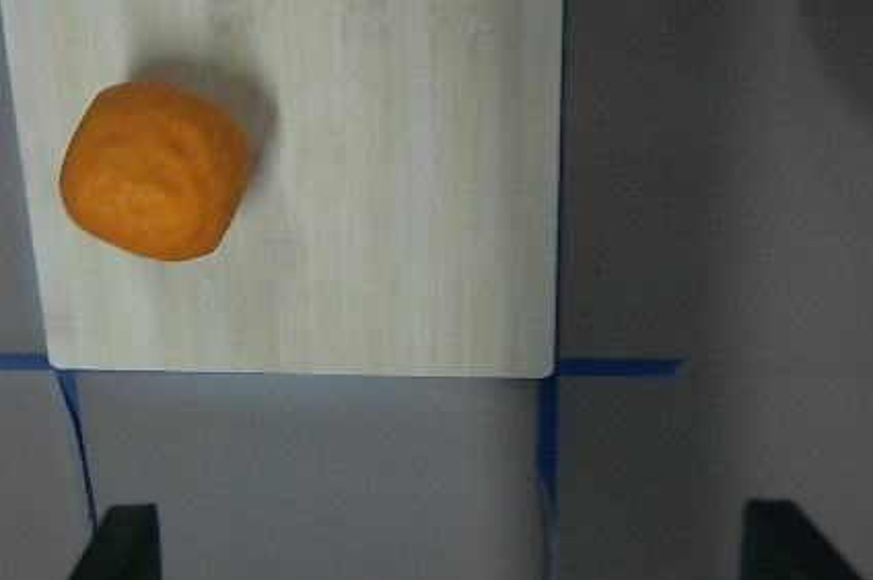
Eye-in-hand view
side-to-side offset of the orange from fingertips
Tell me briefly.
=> I'd say 9.3 cm to the left.
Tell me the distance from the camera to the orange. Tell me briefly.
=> Close to 36.0 cm.
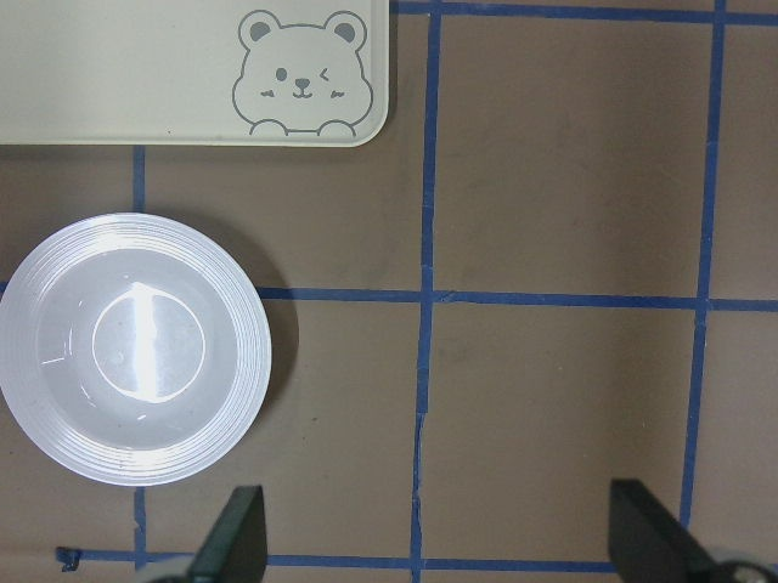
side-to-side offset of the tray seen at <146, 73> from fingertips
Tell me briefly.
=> I'd say 21.6 cm to the left.
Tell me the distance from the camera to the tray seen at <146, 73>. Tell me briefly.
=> Close to 46.8 cm.
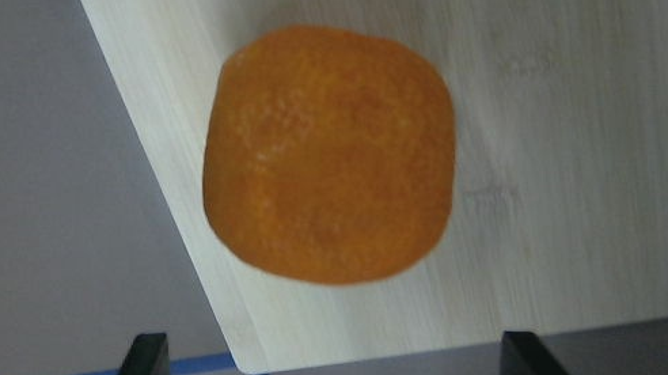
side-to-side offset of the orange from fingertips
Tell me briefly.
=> I'd say 0.1 cm to the left.
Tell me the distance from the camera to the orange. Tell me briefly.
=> Close to 15.0 cm.
